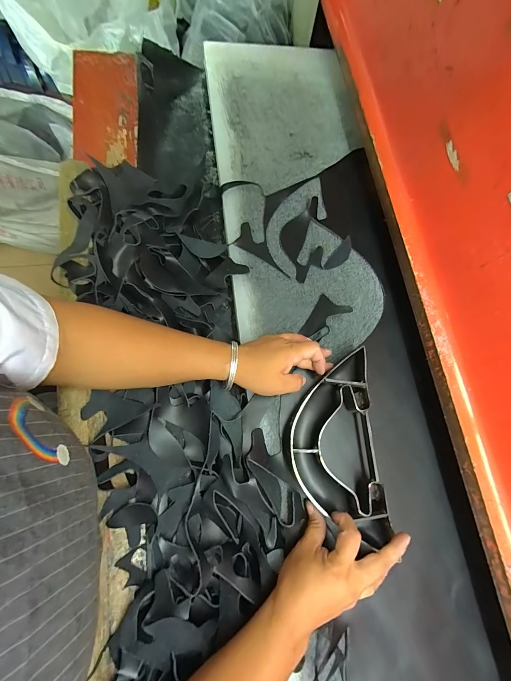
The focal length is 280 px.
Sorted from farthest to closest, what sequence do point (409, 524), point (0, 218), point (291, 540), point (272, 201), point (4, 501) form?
1. point (0, 218)
2. point (272, 201)
3. point (409, 524)
4. point (291, 540)
5. point (4, 501)

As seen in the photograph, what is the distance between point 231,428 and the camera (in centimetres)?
38.0

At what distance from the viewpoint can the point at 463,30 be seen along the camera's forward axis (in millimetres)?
325

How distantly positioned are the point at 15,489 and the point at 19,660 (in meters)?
0.090

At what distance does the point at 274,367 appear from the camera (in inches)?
13.55

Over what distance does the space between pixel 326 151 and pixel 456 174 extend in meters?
0.270

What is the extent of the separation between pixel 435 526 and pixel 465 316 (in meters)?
0.288

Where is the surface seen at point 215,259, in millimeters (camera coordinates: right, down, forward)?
(-62, -128, 465)

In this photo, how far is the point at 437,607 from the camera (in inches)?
12.88

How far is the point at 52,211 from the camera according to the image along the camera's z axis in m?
1.189

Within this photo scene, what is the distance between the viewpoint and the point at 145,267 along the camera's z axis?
44.6 centimetres

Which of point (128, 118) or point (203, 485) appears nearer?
point (203, 485)

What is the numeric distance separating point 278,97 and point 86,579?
2.459 ft

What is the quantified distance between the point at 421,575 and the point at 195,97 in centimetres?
88.7

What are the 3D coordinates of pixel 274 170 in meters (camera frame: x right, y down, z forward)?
(0.037, -0.303, 0.522)

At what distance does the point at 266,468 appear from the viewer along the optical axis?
0.355m

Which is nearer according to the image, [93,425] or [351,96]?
[93,425]

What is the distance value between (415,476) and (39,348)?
49.2cm

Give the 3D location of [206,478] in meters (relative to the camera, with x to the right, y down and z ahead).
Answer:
(-0.062, 0.182, 0.358)

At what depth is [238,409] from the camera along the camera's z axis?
38.9 centimetres

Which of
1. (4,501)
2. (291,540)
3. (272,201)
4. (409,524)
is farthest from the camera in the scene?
(272,201)

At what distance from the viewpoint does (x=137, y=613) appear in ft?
0.977
